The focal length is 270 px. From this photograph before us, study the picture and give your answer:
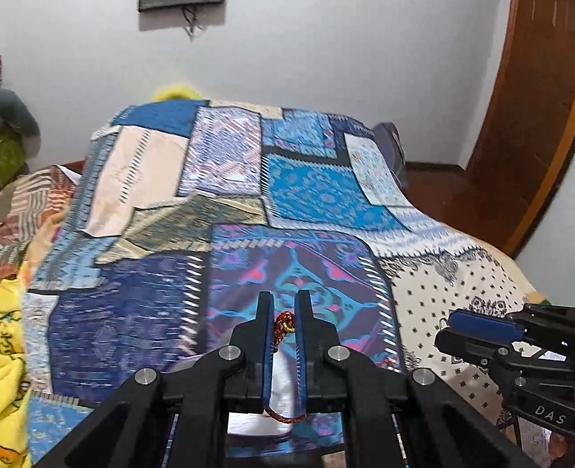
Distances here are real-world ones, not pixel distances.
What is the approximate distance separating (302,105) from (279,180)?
3.286 feet

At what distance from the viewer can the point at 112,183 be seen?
1.437ft

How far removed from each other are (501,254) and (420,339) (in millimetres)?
256

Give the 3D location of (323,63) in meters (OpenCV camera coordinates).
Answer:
(0.189, -0.891, 1.223)

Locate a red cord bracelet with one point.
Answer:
(280,333)

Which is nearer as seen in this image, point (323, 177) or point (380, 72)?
point (323, 177)

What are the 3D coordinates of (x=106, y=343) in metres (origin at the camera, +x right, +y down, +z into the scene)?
(-0.172, 0.105, 0.204)

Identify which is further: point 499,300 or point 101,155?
point 101,155

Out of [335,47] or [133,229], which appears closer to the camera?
[133,229]

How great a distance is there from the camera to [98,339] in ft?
0.681

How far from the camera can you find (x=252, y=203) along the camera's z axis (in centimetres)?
43.9

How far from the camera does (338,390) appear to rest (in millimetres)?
66

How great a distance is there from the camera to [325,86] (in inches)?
51.93

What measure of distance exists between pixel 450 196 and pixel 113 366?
6.794 ft

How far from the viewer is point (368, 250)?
345 mm

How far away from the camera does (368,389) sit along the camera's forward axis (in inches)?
2.42

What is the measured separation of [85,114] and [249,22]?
3.148 ft

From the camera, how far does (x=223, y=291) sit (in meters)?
0.265
